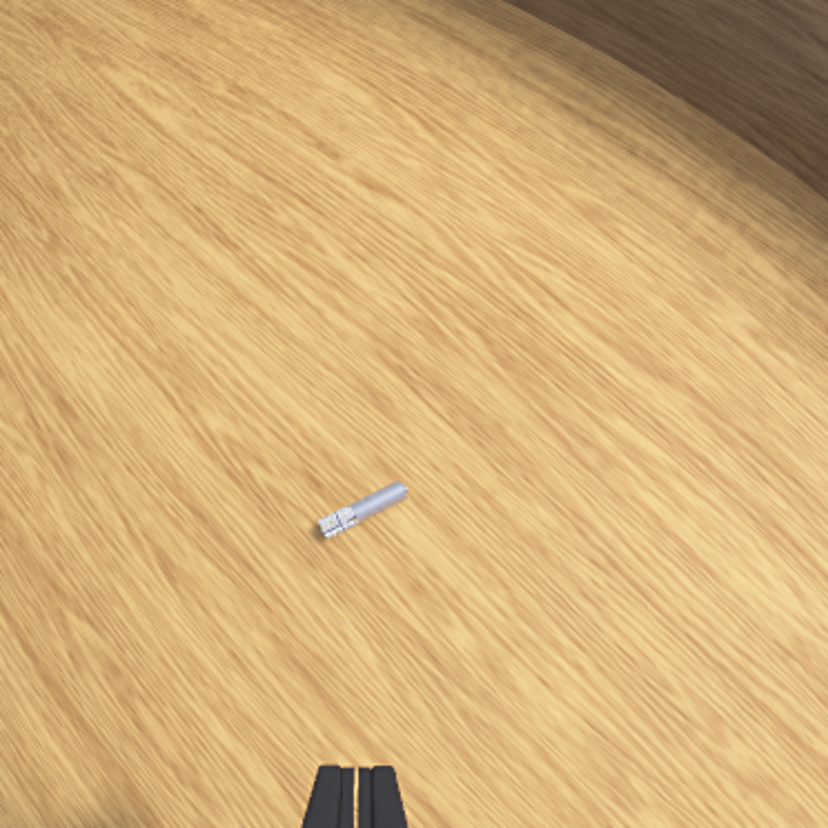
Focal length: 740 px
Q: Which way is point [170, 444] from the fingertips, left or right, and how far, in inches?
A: left by 4.1 inches
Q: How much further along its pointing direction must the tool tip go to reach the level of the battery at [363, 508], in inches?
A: 8.7 inches
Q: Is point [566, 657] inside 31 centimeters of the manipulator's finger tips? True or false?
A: true
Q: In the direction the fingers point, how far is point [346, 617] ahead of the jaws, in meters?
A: 0.207 meters
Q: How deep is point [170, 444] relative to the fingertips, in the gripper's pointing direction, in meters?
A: 0.265 meters
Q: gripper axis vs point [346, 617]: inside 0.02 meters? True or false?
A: false
